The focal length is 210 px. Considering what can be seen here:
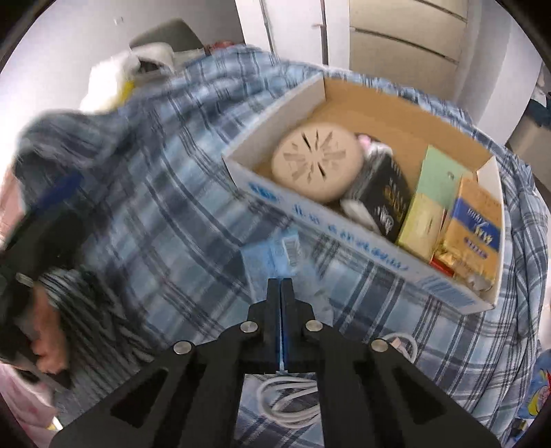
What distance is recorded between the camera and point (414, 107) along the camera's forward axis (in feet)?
0.56

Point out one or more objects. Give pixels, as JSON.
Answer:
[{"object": "soft packet", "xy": [276, 252]}]

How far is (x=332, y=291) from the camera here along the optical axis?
14.4cm

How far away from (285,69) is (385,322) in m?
0.39

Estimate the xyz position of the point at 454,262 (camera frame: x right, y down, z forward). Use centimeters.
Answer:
(12.4, 2.3, 10.6)

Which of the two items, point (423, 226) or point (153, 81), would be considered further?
point (153, 81)

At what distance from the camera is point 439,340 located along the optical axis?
11.1 cm

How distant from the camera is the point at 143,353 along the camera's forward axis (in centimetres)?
12.1

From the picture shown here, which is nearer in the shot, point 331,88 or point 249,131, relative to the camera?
point 249,131

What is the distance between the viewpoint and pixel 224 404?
4.2 cm

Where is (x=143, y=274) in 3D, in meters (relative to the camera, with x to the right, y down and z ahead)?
(-0.123, 0.041, 0.168)

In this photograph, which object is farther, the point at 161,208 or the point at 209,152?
the point at 209,152

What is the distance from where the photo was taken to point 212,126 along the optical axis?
24.2 cm

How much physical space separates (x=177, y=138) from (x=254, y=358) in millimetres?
247

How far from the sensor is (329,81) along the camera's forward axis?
21.4 cm

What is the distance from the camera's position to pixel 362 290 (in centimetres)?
14.1

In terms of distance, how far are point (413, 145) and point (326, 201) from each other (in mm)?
146

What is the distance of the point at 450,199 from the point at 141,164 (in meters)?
0.36
